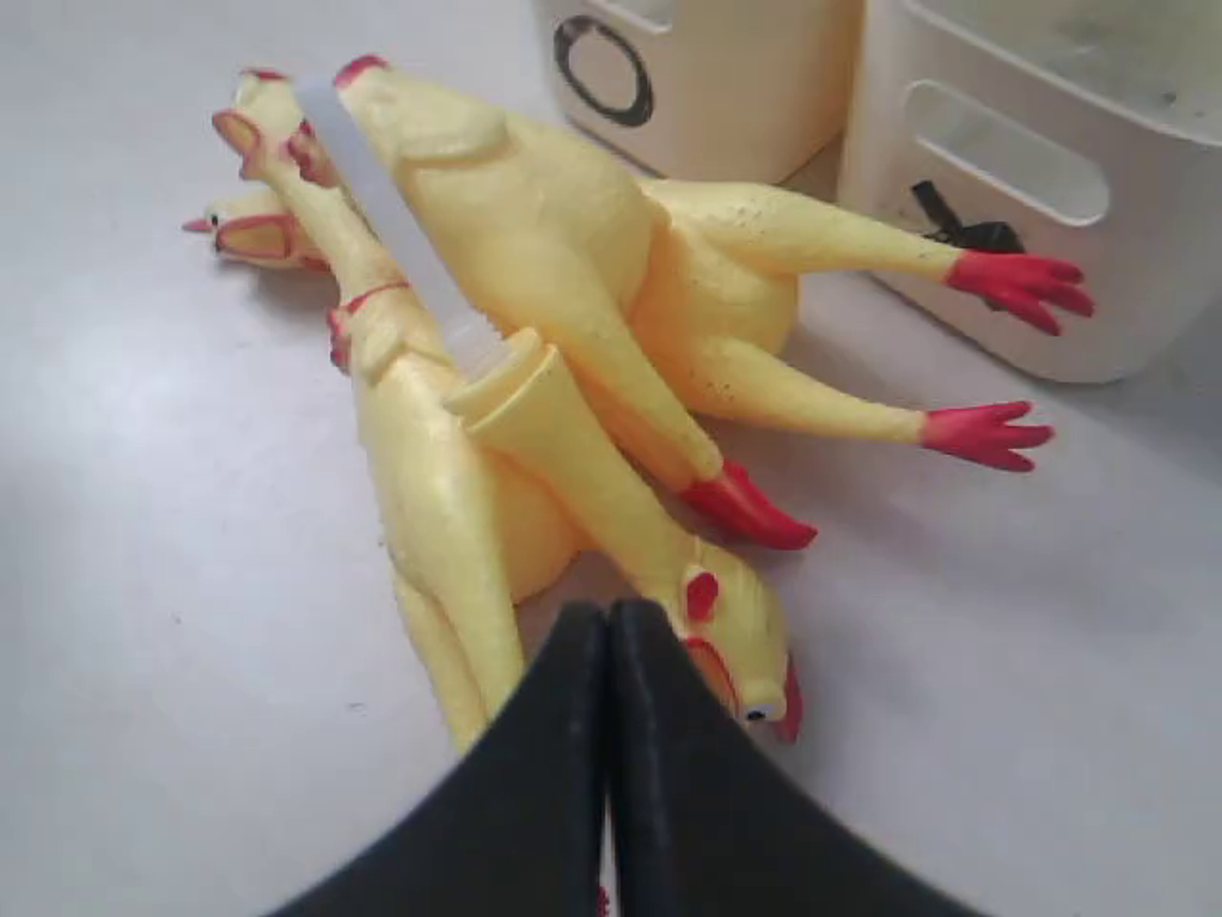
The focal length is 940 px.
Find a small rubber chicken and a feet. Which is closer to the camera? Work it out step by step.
Small rubber chicken: pixel (659, 285), depth ~ 35.4 cm
Feet: pixel (978, 434), depth ~ 32.0 cm
Compare the depths: 32.0 < 35.4
Answer: feet
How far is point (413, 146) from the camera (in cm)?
30.1
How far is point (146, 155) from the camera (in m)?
0.50
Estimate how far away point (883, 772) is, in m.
0.32
